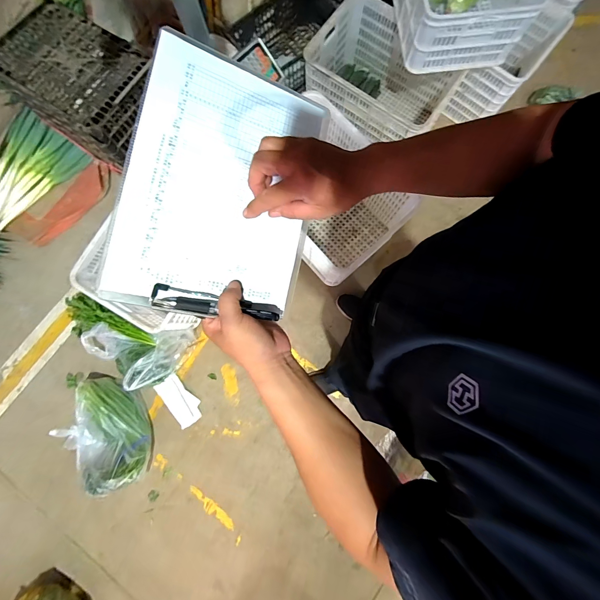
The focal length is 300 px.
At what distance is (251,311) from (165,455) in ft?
4.19

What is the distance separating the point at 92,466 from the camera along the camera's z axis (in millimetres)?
1215

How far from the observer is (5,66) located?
960mm

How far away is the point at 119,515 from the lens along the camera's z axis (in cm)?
127.9

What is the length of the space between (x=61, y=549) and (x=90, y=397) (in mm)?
794

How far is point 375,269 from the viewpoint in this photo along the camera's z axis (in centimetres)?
138.6

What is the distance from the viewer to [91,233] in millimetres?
1439

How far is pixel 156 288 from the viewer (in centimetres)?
34.6

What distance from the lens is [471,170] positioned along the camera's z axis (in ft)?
1.18

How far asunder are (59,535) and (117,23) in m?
2.29

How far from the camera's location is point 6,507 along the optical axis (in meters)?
1.51

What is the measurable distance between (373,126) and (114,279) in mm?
1277

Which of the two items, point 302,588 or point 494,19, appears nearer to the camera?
point 494,19

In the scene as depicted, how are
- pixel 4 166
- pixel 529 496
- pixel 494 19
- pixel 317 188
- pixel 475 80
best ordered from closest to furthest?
pixel 529 496
pixel 317 188
pixel 494 19
pixel 475 80
pixel 4 166

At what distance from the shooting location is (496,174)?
35.4 cm

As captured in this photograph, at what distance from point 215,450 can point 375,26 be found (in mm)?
1923

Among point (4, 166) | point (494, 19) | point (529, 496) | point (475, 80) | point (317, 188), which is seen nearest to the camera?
point (529, 496)

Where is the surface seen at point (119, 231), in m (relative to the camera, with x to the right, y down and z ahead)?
(-0.193, -0.075, 0.326)

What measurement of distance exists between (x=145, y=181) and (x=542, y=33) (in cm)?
176.7

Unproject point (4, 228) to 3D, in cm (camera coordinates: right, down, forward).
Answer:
(-135.8, -33.5, 140.4)

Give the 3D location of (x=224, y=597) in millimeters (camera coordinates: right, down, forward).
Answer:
(-288, 1132, 1252)

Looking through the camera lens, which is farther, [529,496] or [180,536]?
[180,536]

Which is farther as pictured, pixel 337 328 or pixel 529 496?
pixel 337 328
